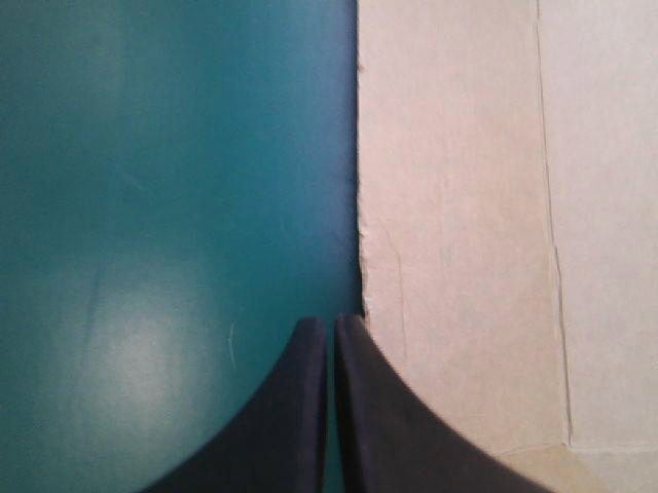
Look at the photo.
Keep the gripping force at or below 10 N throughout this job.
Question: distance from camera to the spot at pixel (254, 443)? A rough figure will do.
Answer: Approx. 69 millimetres.

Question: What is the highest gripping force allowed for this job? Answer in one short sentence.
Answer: The highest gripping force allowed is 10 N.

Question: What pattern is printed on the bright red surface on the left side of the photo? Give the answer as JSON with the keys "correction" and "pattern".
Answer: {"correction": "The surface on the left is teal, not red", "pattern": null}

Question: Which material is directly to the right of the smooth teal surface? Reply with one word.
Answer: Cardboard

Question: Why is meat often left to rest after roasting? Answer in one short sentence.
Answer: Resting helps the meat keep more of its juices when it is cut.

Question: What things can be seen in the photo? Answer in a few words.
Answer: Cardboard, a teal surface, dark gripper fingers

